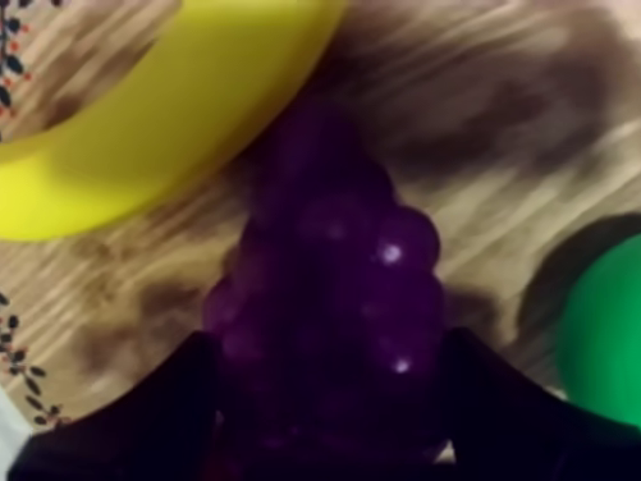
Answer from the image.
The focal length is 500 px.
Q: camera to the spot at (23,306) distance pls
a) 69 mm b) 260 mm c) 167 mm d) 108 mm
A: c
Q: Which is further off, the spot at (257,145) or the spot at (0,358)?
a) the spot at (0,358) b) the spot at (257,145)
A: a
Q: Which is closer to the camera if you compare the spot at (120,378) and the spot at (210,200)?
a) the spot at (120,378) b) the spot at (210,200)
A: b
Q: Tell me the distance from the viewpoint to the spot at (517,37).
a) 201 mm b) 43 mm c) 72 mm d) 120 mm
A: d
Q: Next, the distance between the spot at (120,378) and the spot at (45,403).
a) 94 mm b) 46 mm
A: b
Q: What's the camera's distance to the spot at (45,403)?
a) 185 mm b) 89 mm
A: a
